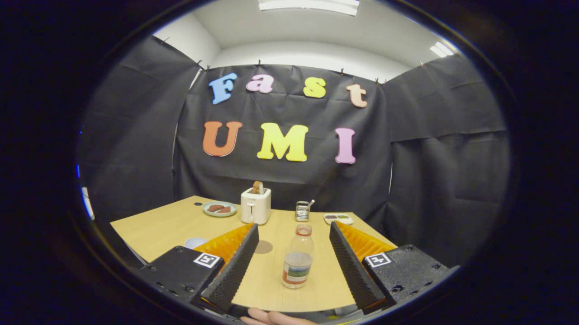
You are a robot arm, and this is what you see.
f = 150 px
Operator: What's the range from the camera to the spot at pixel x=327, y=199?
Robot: 39.0 in
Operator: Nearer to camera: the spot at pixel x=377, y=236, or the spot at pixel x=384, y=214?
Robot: the spot at pixel x=377, y=236
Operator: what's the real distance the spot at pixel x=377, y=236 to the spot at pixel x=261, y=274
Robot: 20.1 in
